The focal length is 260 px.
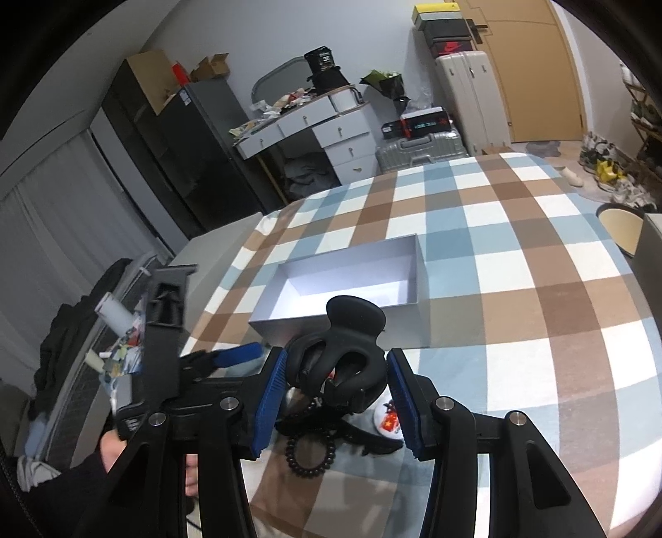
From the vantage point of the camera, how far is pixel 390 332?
21.9 centimetres

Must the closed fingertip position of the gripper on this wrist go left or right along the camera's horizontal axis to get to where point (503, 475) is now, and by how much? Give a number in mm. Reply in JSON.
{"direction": "right", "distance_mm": 46}

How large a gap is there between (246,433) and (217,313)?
0.427 metres

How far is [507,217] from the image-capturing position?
29.3 centimetres

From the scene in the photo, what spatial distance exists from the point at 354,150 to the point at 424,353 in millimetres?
1516

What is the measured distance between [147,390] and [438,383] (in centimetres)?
21.6

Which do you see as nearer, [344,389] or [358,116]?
[344,389]

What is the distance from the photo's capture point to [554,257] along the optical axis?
215mm

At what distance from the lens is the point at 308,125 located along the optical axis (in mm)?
1332

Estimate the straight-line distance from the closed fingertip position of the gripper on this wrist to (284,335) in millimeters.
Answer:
154

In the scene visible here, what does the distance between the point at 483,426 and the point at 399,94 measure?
1.816m

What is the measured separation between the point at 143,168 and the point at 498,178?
9.788 feet

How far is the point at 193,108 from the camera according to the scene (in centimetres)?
129.8

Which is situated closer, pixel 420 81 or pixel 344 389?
pixel 344 389

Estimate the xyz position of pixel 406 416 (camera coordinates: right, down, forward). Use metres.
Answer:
(0.023, 0.044, 0.078)

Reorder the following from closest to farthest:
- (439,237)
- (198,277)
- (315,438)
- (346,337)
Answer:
1. (346,337)
2. (315,438)
3. (439,237)
4. (198,277)

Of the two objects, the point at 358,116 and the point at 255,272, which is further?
the point at 358,116

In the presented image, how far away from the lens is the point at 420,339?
217mm

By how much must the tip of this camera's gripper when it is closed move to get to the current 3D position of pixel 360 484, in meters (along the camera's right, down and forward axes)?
(0.016, 0.119, 0.029)

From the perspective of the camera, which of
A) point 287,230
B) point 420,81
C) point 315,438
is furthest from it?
point 420,81

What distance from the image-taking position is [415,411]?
73mm

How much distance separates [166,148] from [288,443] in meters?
2.510

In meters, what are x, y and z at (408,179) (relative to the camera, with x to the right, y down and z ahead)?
(0.151, -0.232, 0.499)

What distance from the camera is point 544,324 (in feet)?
0.581

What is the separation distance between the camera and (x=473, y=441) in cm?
5.4

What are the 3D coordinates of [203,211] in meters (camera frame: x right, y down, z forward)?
(-1.304, -0.736, 2.145)

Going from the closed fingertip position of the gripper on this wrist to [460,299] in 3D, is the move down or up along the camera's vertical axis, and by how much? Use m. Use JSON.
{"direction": "up", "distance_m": 0.024}
